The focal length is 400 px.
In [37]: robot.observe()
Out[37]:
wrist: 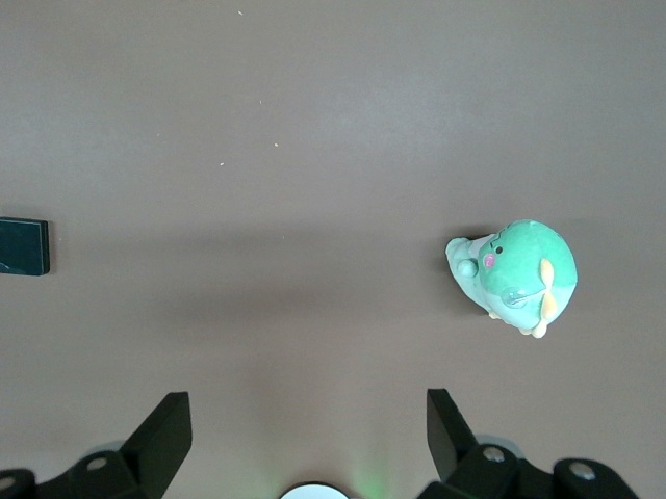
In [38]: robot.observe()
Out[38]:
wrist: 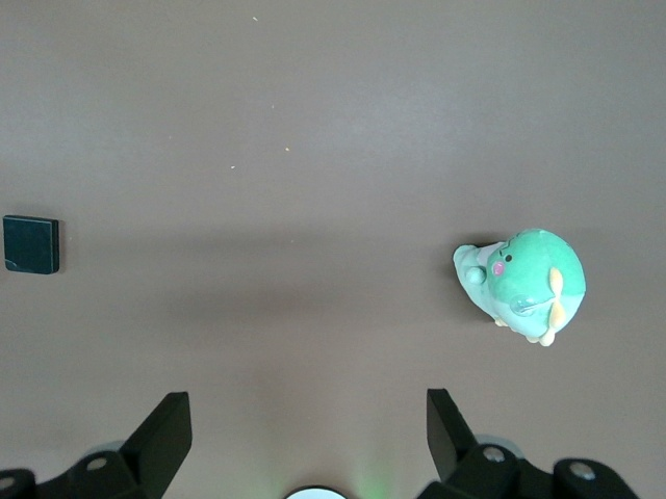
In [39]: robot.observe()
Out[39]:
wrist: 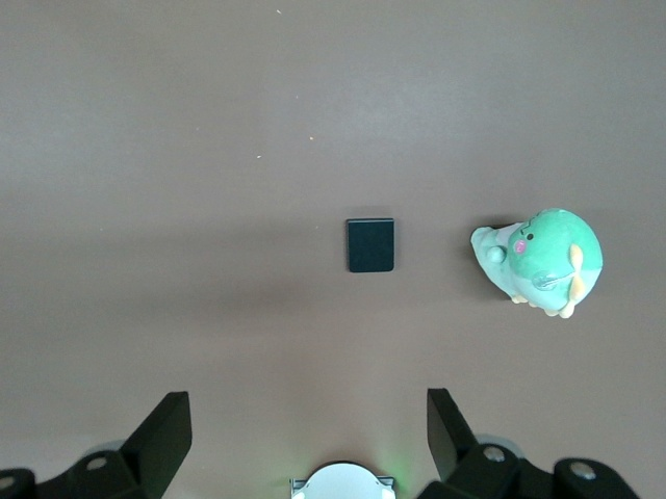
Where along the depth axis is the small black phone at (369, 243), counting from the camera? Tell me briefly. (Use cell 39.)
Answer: Somewhere near 62.2 centimetres.
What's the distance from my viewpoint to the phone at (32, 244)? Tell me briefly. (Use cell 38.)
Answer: Approximately 59.1 centimetres.
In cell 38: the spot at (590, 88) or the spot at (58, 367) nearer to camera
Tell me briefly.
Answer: the spot at (590, 88)
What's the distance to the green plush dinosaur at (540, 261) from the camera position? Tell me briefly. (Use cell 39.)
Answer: Approximately 46.8 centimetres.
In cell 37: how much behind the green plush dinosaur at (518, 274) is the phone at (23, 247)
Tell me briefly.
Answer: About 15.8 centimetres further away.
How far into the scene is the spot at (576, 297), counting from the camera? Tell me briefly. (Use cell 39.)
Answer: The depth is 46.6 centimetres.
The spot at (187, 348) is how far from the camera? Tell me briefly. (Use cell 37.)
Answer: I'd estimate 63.7 centimetres.
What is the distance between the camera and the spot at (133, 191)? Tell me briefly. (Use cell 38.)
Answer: Around 59.1 centimetres.
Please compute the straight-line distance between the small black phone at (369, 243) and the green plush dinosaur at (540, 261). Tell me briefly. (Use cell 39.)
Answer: Close to 24.3 centimetres.
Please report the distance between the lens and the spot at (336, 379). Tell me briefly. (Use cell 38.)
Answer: That's 64.4 centimetres.
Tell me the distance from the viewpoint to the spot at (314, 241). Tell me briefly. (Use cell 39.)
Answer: Roughly 63.1 centimetres.
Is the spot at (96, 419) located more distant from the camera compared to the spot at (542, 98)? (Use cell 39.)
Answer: yes
